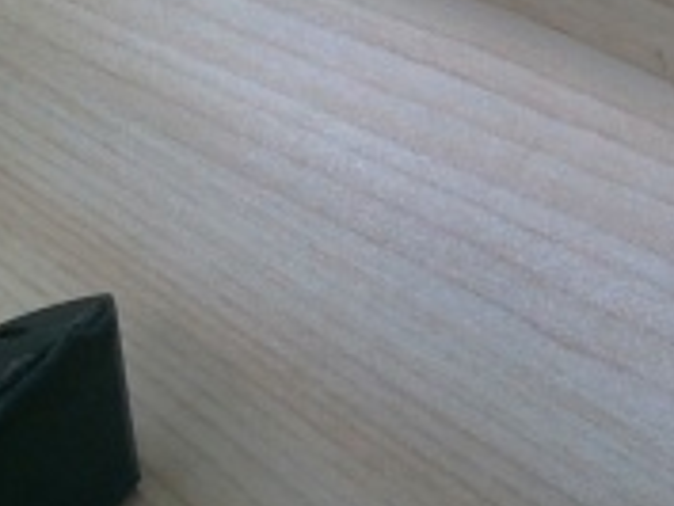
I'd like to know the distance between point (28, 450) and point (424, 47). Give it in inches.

Estimated: 3 inches.

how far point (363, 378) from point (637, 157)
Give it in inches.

I'd say 2 inches.

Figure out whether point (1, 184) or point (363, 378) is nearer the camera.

The nearer one is point (363, 378).

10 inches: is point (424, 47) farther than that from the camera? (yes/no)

No.

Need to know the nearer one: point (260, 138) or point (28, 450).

Point (28, 450) is closer to the camera.

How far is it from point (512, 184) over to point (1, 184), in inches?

It comes to 3 inches.

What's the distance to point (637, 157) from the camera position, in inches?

That's 4 inches.

